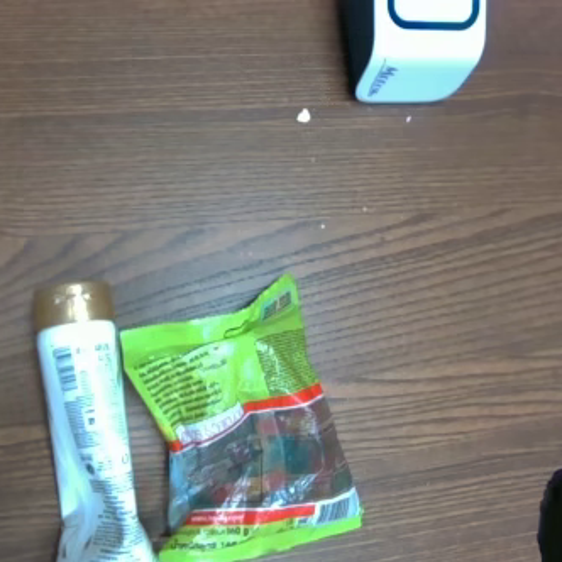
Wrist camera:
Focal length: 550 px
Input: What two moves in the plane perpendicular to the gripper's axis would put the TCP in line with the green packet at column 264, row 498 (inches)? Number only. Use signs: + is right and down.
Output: 0.5, 7.3
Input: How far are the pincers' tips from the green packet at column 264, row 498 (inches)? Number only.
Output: 10.2
